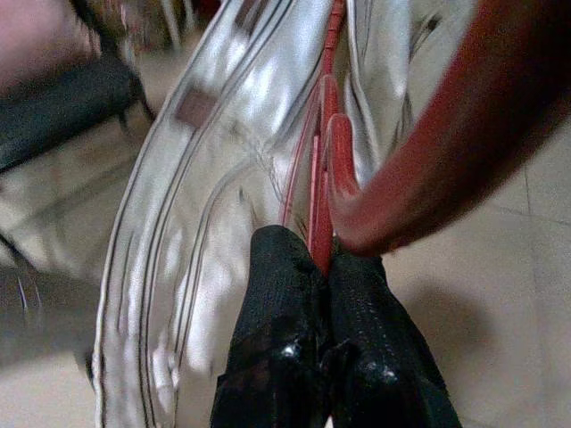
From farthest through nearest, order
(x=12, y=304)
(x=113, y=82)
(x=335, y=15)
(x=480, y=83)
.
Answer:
(x=113, y=82) > (x=12, y=304) > (x=335, y=15) > (x=480, y=83)

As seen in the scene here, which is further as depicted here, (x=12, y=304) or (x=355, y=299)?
(x=12, y=304)

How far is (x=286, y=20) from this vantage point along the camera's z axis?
146 millimetres

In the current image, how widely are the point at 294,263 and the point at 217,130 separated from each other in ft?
0.331

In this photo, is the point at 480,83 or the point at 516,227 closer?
the point at 480,83

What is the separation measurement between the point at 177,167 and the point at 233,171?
25 millimetres

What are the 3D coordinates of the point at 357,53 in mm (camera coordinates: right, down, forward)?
(28, -61, 138)

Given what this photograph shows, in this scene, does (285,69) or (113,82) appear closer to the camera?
(285,69)

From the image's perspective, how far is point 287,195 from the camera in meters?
0.143

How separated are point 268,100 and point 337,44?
3.5cm

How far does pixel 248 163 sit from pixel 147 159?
0.045m

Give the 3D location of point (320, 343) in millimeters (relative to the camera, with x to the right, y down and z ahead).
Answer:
(6, 23, 62)

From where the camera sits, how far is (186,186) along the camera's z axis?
15.4 centimetres

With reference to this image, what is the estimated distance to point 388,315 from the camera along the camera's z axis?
0.064 metres

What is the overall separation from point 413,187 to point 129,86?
90.6cm

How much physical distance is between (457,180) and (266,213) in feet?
0.287

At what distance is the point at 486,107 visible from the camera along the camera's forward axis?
0.060 meters

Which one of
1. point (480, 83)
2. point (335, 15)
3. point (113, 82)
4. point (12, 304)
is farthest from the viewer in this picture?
point (113, 82)

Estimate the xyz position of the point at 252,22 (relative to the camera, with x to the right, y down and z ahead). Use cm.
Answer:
(-1.4, -8.0, 15.0)

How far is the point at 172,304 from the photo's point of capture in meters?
0.140

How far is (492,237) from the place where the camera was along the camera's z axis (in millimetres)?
903

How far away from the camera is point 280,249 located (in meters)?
0.077

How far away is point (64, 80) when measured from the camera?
0.829m
